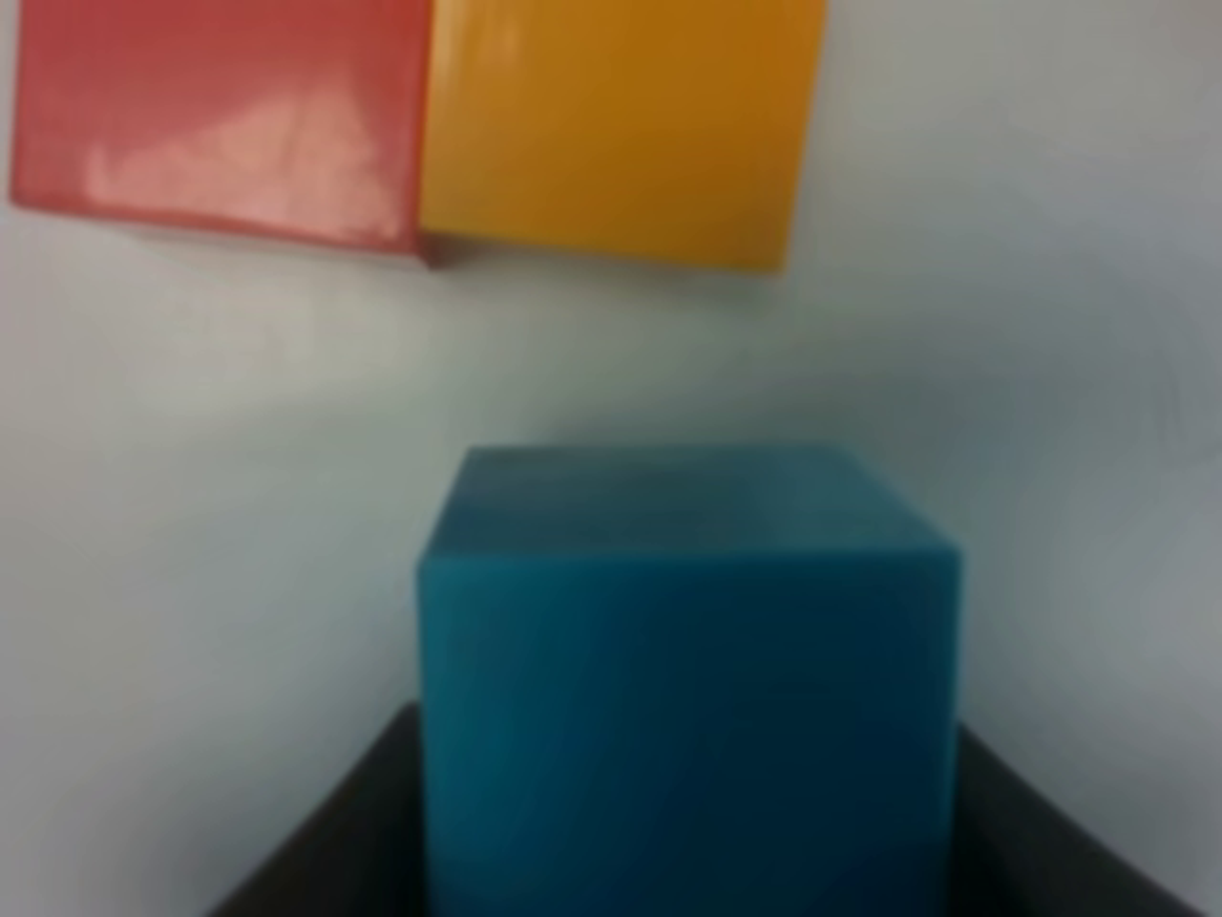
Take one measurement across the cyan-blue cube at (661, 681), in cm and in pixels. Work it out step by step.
Real span ~ 4.2 cm
Endpoints: (422, 681), (955, 681)
Span in the image = 955 - 422 = 533 px
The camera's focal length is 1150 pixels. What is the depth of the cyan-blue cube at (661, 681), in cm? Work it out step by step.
Depth = focal length * real span / span in the image = 1150 * 4.2 / 533 = 9.1 cm
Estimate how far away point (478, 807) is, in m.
0.091
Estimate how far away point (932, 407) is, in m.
0.164
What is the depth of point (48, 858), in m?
0.088
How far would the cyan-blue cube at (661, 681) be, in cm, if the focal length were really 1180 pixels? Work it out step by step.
Depth = focal length * real span / span in the image = 1180 * 4.2 / 533 = 9.3 cm
